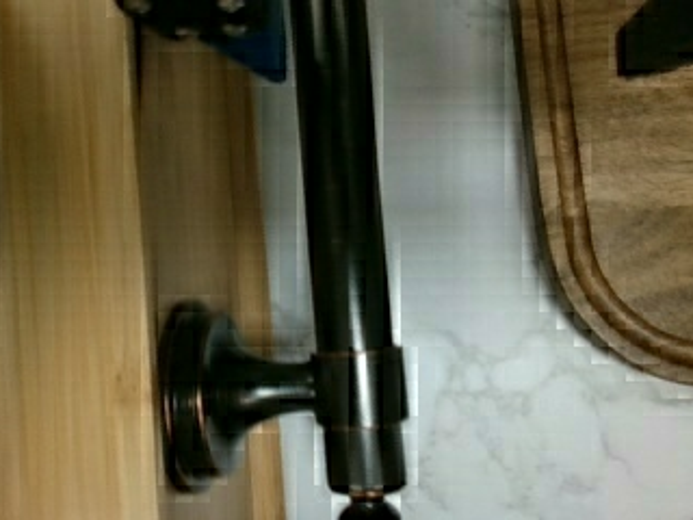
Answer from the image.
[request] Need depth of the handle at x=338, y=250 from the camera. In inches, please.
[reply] 7.0
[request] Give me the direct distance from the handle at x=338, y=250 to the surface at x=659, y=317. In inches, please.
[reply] 5.1
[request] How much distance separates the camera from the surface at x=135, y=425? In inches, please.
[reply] 5.4
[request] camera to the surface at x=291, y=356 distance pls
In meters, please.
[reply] 0.264
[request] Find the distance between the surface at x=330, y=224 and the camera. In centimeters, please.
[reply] 17.8
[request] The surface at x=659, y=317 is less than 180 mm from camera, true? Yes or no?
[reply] no
